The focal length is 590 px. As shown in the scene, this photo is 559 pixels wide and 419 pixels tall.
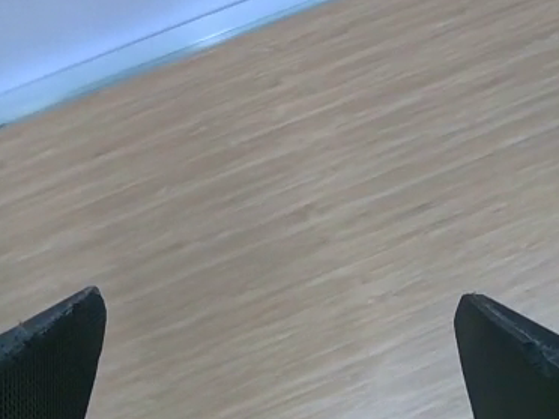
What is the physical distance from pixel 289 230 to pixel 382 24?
191 mm

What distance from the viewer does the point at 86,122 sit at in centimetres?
49.1

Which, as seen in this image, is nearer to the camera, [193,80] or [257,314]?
[257,314]

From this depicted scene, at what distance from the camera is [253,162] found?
47.2 centimetres

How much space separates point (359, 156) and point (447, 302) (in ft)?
0.430

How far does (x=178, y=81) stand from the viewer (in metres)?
0.494

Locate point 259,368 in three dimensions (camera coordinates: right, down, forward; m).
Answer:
(-0.015, 0.118, 0.432)

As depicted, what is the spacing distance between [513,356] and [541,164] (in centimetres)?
38.2

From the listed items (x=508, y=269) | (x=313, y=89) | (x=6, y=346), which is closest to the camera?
(x=6, y=346)

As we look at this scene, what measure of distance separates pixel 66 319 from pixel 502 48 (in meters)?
0.450

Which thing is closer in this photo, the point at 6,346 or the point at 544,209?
the point at 6,346

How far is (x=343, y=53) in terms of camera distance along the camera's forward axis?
490 mm

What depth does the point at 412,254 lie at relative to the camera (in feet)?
1.459

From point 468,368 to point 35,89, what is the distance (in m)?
0.454

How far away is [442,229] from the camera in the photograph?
0.448 meters

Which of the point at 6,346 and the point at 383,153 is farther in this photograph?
the point at 383,153

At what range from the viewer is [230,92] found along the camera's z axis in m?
0.488

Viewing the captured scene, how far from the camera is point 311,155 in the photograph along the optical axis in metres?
0.470

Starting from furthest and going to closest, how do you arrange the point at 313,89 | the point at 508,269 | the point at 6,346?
1. the point at 313,89
2. the point at 508,269
3. the point at 6,346

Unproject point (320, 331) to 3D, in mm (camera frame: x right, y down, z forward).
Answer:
(31, 91, 435)

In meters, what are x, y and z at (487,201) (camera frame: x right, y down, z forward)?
(0.161, -0.006, 0.451)

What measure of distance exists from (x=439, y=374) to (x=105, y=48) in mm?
368

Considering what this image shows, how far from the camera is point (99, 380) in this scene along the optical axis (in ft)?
1.436
